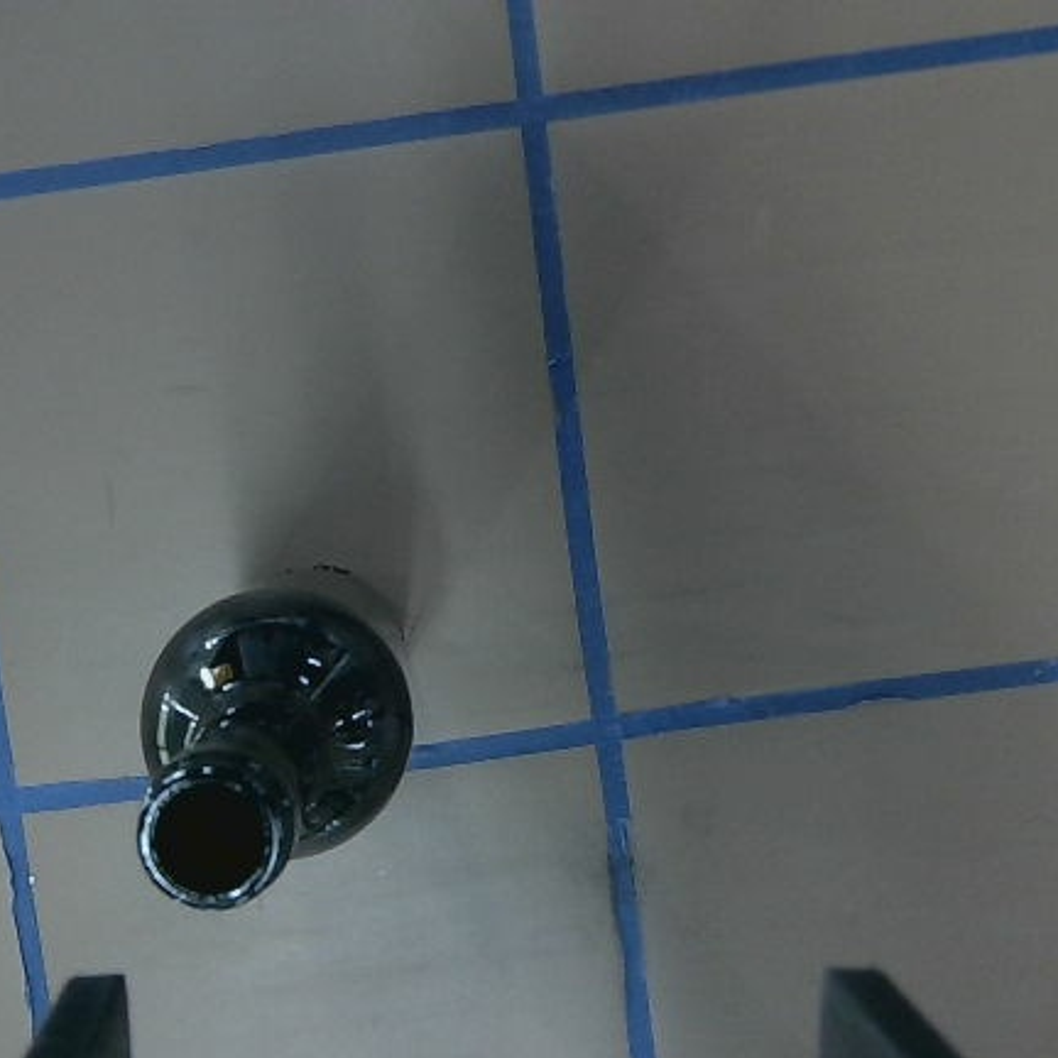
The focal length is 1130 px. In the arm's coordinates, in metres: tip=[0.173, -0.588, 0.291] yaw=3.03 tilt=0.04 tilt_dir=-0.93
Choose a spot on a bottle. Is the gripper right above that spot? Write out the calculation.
Bottle: pixel (277, 699)
Spot straight below the gripper: (428, 677)
Gap right in the image ≈ -0.039 m
Gap up in the image ≈ 0.024 m
Image right, in the arm's axes = (cos(yaw), sin(yaw)) = (cos(3.03), sin(3.03)) = (-0.994, 0.111)
Image up, in the arm's axes = (-sin(yaw), cos(yaw)) = (-0.111, -0.994)
Move = gap right × image right + gap up × image up = -0.039 × (-0.994, 0.111) + 0.024 × (-0.111, -0.994) = (0.036, -0.028) m
Target = tip + move = (0.173, -0.588) + (0.036, -0.028) = (0.209, -0.616) m
Length of the move = √(0.036² + (-0.028)²) = 0.046 m
Lined up (within 0.02 m)? 0.046 ≥ 0.02, so no
